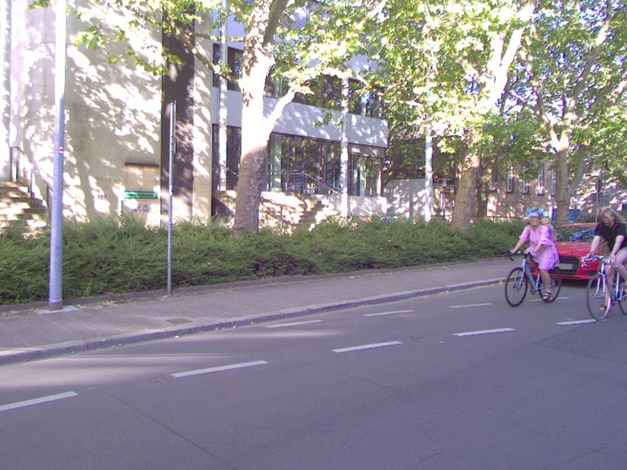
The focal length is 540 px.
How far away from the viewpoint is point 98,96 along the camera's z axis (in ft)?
53.2

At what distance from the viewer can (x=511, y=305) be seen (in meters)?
9.88

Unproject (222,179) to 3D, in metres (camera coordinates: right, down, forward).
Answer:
(-3.61, -2.12, 21.09)

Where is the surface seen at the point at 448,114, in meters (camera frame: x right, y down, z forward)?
(3.70, -3.23, 15.56)

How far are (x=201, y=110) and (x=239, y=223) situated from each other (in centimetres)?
908

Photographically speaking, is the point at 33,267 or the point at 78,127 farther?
the point at 78,127

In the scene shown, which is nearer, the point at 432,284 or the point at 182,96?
the point at 432,284

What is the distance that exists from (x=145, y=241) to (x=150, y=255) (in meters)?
0.59

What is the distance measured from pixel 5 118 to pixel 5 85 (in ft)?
3.18

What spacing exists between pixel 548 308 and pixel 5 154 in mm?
14502

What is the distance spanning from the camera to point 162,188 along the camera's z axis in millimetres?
18050

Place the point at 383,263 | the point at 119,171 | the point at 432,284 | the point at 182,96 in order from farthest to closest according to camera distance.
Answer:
the point at 182,96 > the point at 119,171 > the point at 383,263 > the point at 432,284

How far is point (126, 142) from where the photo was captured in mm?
16976

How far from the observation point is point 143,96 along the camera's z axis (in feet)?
56.9

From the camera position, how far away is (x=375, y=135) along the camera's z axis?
34444 mm

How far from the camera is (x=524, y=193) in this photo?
56469 mm

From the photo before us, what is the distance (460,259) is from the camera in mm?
16534

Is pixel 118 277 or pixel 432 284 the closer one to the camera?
pixel 118 277

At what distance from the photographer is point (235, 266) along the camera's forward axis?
34.3 feet

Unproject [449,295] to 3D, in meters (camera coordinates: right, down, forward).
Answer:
(2.60, 1.13, 11.07)

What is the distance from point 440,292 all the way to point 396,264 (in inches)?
107

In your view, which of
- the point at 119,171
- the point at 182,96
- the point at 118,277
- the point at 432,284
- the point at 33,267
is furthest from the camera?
the point at 182,96

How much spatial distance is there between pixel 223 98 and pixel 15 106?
7775 millimetres
